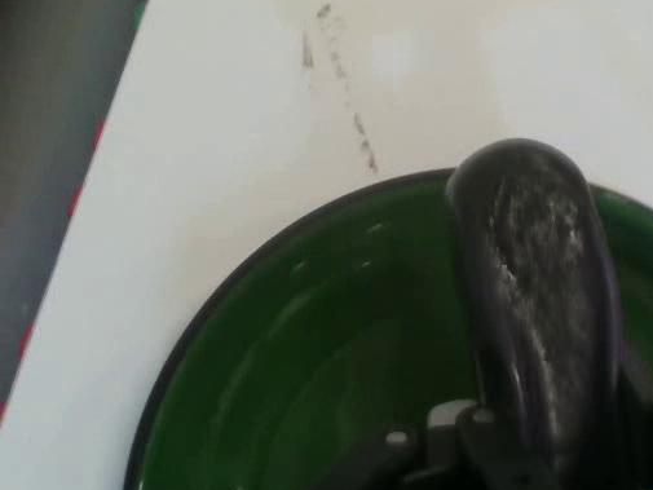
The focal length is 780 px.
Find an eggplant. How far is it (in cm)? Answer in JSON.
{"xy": [542, 295], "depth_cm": 16.5}
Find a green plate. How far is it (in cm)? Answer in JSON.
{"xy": [296, 374], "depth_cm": 27.5}
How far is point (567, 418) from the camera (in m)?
0.156
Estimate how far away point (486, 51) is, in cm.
32.8
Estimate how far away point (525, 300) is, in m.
0.164
